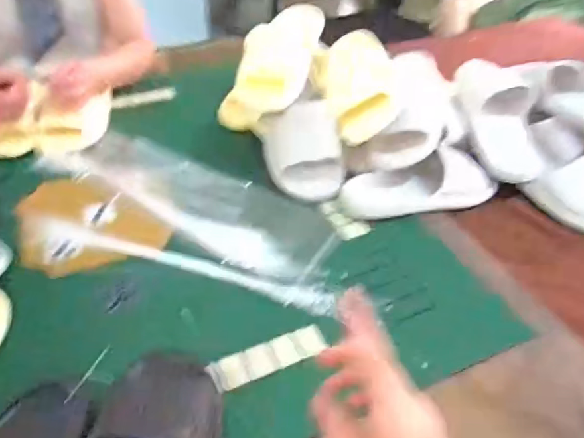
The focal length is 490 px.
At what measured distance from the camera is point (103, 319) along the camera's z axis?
1.900 ft

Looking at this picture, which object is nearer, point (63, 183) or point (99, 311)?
point (99, 311)

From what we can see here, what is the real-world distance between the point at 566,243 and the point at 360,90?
1.325 ft

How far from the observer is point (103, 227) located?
2.384 feet

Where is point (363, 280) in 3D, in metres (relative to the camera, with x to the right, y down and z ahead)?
(0.094, 0.081, 0.648)

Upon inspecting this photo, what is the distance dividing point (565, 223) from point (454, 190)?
7.05 inches

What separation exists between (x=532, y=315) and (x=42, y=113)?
85.9 cm

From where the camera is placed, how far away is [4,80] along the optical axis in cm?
83.6

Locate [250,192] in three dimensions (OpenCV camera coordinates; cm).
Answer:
(-6.6, -4.2, 78.2)

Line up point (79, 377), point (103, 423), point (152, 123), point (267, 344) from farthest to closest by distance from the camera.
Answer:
point (152, 123) > point (267, 344) > point (79, 377) > point (103, 423)

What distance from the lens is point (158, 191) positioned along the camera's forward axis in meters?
0.787

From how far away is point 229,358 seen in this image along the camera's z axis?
21.75 inches

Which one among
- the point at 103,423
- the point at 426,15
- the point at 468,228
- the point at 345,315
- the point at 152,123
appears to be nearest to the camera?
the point at 345,315

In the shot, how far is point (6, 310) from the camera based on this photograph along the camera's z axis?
588 mm

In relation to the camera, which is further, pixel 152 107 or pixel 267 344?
pixel 152 107

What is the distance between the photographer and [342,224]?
0.727 metres

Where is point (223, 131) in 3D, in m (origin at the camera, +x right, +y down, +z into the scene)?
(-0.127, -0.161, 0.907)

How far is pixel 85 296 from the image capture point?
616 millimetres

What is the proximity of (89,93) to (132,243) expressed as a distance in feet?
1.290

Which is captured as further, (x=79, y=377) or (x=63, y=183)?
(x=63, y=183)

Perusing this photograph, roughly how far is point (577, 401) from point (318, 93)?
1.869 ft

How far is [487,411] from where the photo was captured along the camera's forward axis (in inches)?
19.93

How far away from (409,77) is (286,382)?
58.5 centimetres
